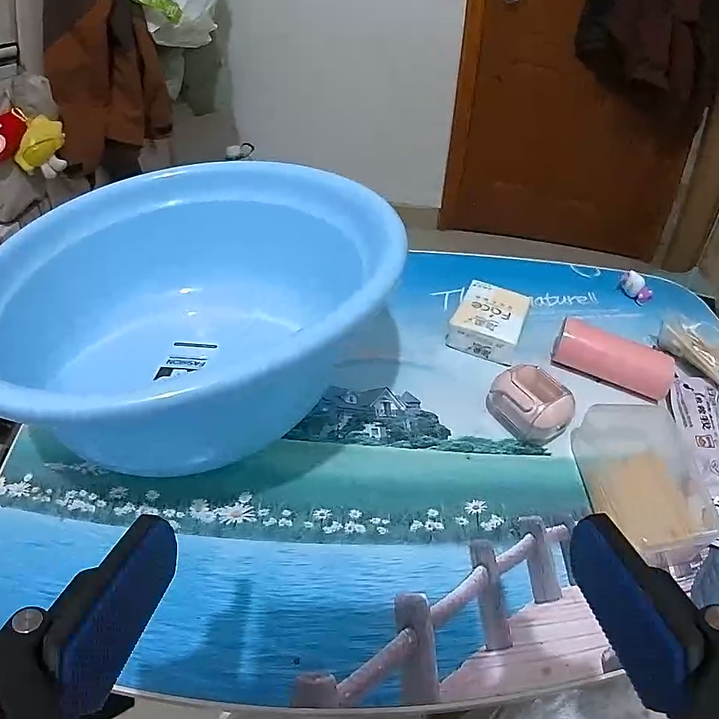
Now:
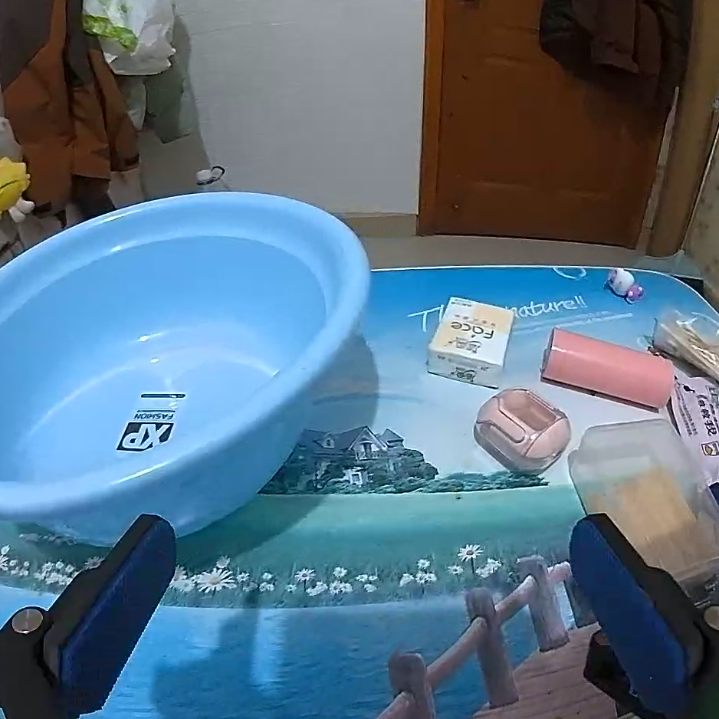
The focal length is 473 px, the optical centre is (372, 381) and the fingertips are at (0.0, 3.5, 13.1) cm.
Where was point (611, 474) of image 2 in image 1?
[609, 452]
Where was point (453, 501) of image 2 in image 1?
[463, 461]
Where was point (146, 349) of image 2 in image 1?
[181, 303]
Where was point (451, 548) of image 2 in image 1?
[458, 501]
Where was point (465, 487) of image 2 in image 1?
[475, 449]
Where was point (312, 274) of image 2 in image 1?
[350, 242]
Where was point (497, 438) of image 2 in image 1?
[508, 407]
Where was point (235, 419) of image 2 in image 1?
[264, 357]
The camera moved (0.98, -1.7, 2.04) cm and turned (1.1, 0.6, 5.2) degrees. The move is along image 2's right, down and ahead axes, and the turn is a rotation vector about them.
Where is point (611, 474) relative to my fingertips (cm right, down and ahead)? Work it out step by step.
Same point in image 1: (609, 452)
Lens distortion: too large to triangulate
Estimated depth ≈ 23.1 cm
Right of the camera ≈ 13.0 cm
Down from the camera ≈ 5.0 cm
From the fingertips = (right, down, depth) - fingertips = (13.0, 5.0, 23.1) - (0.0, 3.5, 13.1) = (13.0, 1.5, 10.0) cm
Would the fingertips close on that exact spot? no
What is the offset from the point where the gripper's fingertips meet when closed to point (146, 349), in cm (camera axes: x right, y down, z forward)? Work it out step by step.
Same point in image 1: (181, 303)
Lens distortion: too large to triangulate
Estimated depth ≈ 30.9 cm
Right of the camera ≈ -16.1 cm
Down from the camera ≈ -2.3 cm
From the fingertips = (right, down, depth) - fingertips = (-16.1, -2.3, 30.9) - (0.0, 3.5, 13.1) = (-16.1, -5.8, 17.8) cm
Would the fingertips close on that exact spot? no
